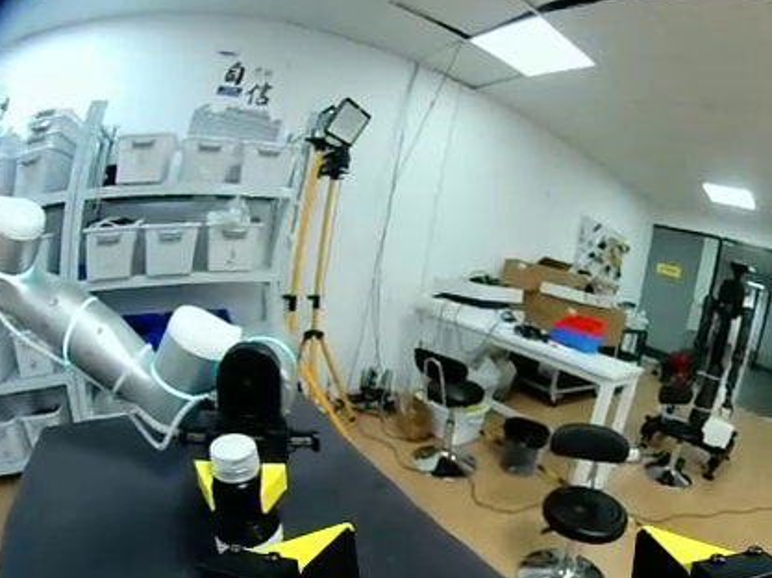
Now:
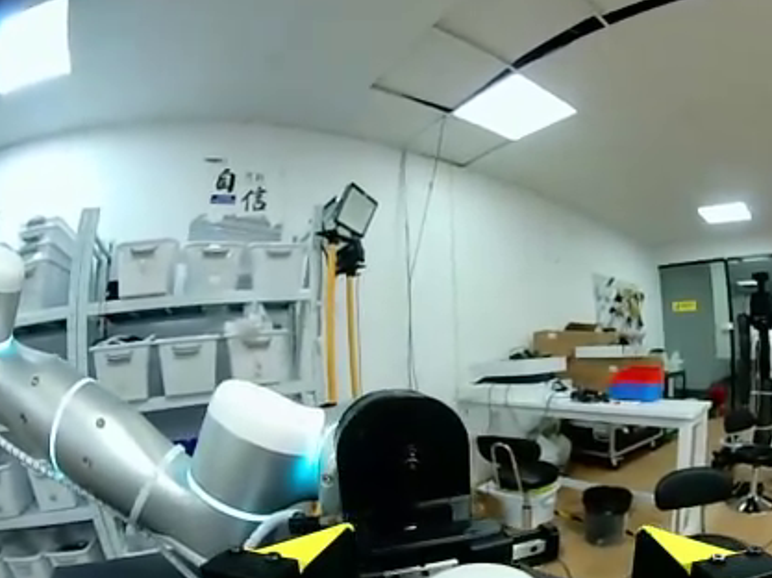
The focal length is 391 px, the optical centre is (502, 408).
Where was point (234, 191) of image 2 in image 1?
[241, 85]
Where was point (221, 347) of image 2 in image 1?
[201, 234]
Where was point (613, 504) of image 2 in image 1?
[530, 438]
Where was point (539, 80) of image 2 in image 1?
[561, 29]
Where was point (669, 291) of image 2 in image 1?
[657, 252]
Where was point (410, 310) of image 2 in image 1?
[387, 216]
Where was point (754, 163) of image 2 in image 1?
[770, 160]
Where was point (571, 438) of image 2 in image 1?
[517, 366]
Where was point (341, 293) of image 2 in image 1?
[322, 194]
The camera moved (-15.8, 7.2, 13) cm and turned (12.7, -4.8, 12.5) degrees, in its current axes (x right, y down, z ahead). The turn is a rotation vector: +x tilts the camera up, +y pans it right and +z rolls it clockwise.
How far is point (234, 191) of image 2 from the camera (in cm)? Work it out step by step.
In image 1: (241, 85)
Lens distortion: too large to triangulate
Depth by eye ≈ 152.9 cm
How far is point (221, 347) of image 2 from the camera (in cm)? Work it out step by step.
In image 1: (201, 234)
Lens distortion: too large to triangulate
Depth by eye ≈ 128.5 cm
